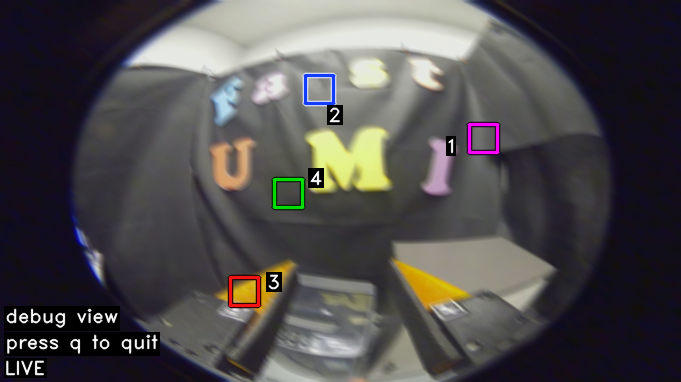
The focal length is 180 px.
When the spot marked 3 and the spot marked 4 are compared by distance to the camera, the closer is the spot marked 3.
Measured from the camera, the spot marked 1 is sixty-six centimetres away.
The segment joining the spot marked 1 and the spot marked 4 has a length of one hundred four centimetres.
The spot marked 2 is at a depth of eighty-one centimetres.
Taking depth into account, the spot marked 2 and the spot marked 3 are one hundred centimetres apart.
